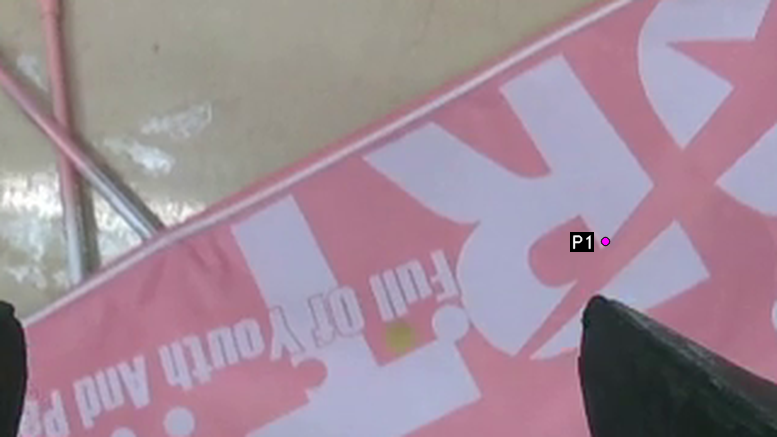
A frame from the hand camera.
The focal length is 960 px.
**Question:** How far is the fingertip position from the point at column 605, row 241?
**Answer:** approximately 21.6 centimetres

